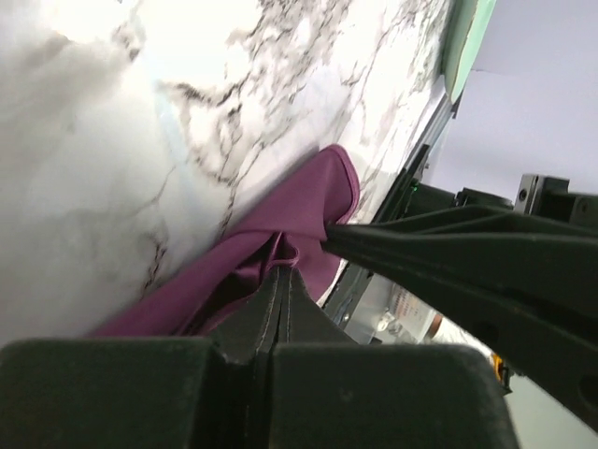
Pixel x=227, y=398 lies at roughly 50 millimeters from the camera.
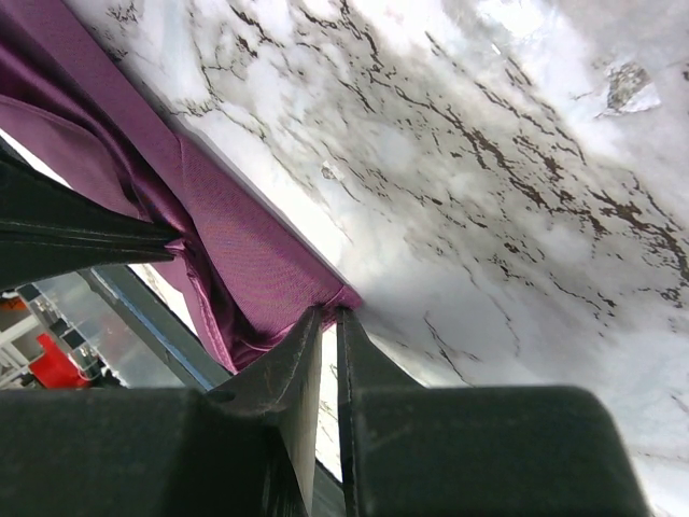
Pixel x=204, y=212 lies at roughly 151 millimeters from the camera.
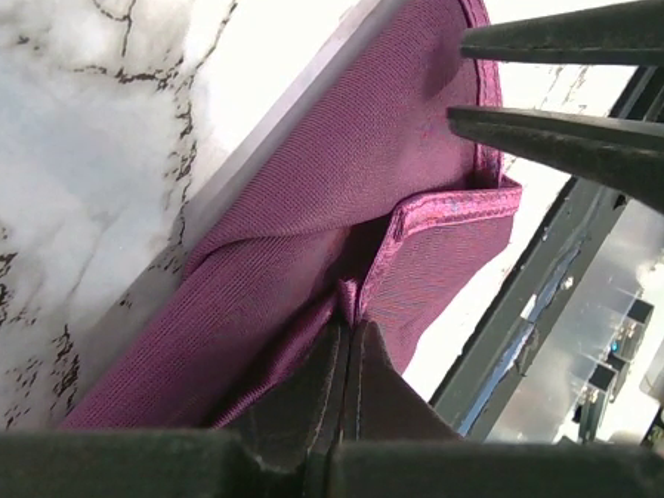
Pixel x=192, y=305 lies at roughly 108 millimeters from the camera.
